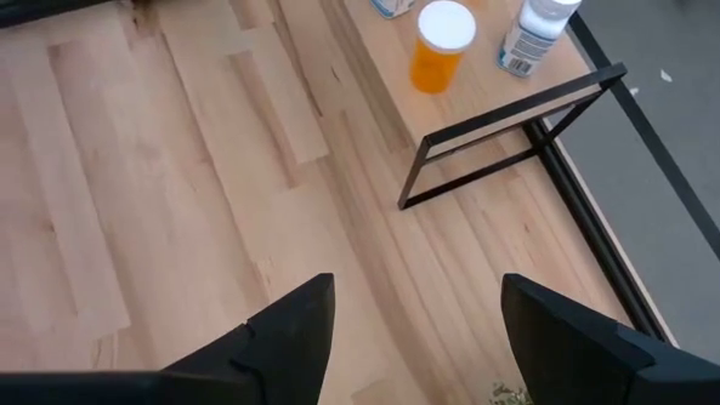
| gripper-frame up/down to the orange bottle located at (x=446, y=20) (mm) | up: 94 |
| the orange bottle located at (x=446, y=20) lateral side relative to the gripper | right |
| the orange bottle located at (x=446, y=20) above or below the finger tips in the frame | above |
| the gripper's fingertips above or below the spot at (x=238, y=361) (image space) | above |
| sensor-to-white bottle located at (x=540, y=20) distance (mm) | 312 |
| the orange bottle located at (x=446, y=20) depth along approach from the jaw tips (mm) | 241 |
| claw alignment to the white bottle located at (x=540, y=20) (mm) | right: 113, up: 96 |
